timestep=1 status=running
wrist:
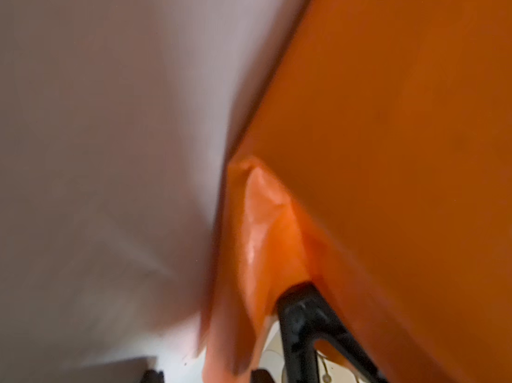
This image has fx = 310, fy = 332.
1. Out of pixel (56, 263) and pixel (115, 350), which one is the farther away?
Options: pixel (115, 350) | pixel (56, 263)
pixel (115, 350)
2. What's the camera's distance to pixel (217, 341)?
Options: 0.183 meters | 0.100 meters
0.100 meters
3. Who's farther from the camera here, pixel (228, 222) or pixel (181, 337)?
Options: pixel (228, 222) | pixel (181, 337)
pixel (181, 337)
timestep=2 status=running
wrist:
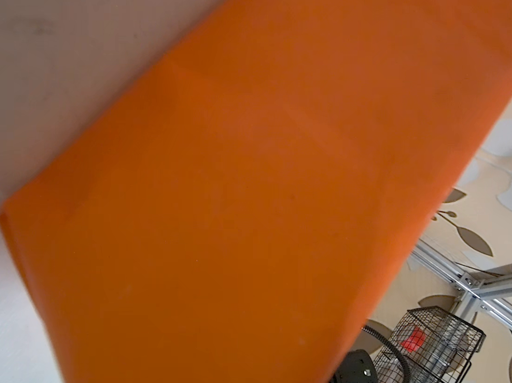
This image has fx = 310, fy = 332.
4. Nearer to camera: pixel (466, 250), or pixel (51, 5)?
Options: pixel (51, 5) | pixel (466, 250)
pixel (51, 5)
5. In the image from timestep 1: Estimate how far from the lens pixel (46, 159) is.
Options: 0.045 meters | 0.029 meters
0.029 meters
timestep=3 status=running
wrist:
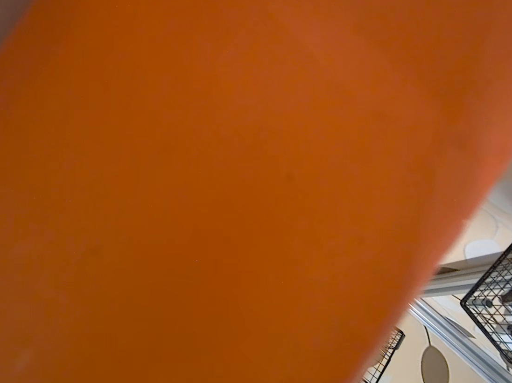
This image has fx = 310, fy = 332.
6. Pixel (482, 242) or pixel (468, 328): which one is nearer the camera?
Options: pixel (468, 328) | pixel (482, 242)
pixel (482, 242)
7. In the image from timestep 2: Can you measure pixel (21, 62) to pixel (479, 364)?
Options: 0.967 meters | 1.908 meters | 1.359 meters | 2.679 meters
0.967 meters
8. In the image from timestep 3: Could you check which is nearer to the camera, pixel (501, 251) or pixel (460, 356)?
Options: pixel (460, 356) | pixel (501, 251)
pixel (501, 251)
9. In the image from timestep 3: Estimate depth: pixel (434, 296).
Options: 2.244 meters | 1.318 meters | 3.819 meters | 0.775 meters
0.775 meters
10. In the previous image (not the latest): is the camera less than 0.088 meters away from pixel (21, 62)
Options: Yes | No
Yes
